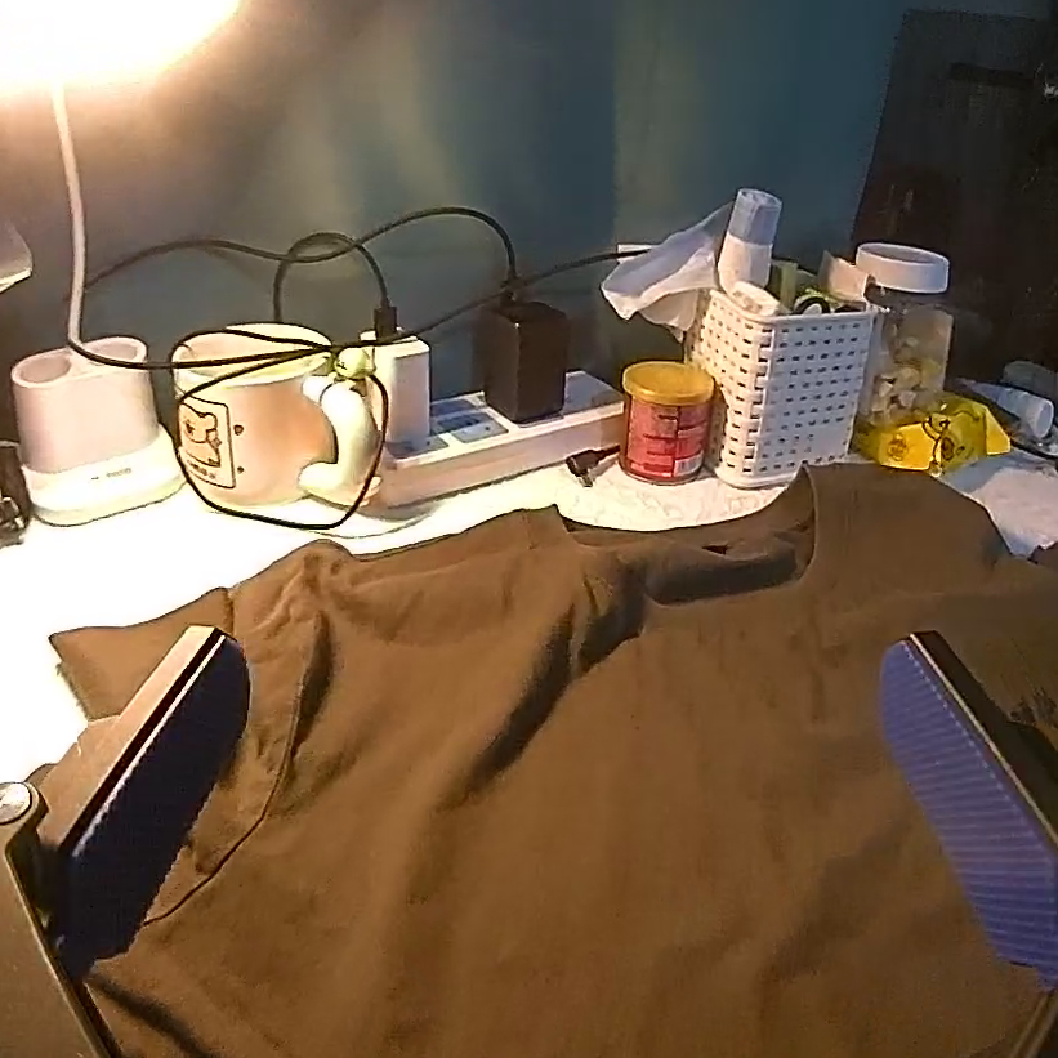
Question: After spinning the image half a turn, is the mug on the left-hand side?
A) yes B) no
Answer: B

Question: The white basket at (780, 392) sits toward which compass direction, west or east, if this photo was taken with the camera level and looking south?
A) west B) east
Answer: A

